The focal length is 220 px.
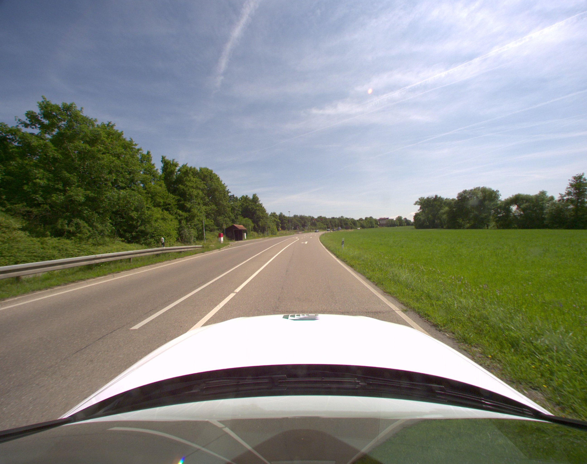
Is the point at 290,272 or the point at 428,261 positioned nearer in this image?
the point at 290,272

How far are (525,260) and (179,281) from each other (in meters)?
12.5

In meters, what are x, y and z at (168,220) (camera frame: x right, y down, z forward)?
(-13.60, -1.09, 23.21)

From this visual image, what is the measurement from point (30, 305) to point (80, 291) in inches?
45.8

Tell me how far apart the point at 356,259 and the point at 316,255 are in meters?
3.60

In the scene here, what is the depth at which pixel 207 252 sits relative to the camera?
16496mm

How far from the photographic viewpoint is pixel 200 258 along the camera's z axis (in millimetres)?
13145

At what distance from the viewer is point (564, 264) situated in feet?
23.5

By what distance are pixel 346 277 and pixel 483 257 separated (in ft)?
22.7

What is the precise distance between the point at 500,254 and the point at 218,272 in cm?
1247

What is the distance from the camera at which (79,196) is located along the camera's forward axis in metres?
11.9

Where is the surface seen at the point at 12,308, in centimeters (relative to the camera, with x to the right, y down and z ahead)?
(-608, 164, 469)

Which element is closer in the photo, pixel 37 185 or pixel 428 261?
pixel 428 261

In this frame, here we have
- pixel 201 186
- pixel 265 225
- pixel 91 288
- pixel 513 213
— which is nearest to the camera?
pixel 91 288

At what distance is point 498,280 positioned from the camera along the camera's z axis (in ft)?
17.2

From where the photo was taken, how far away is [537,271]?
5953mm

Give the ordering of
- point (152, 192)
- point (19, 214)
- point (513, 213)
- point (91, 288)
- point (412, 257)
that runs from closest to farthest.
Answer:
point (91, 288) → point (412, 257) → point (19, 214) → point (152, 192) → point (513, 213)

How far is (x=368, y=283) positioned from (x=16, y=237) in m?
14.6

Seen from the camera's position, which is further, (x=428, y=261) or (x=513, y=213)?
(x=513, y=213)

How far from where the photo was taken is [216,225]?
1624 inches

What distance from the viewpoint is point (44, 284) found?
5.97 m

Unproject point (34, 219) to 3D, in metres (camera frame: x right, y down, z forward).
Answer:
(-19.35, -0.82, 16.17)

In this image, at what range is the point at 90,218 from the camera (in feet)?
42.8
